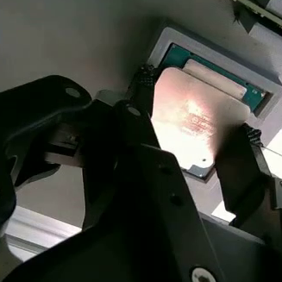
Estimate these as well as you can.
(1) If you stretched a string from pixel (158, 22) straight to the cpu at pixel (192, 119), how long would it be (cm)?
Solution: Approximately 4.3 centimetres.
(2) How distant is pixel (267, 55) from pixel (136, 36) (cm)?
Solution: My estimate is 5.6 centimetres.
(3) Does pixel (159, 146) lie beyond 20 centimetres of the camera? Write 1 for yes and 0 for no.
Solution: 0
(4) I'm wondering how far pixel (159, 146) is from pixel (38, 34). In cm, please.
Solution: Close to 8.3 centimetres.
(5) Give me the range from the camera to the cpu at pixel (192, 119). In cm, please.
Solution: 14.5 centimetres or so.
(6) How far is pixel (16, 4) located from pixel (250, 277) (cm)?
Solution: Just about 13.3 centimetres.
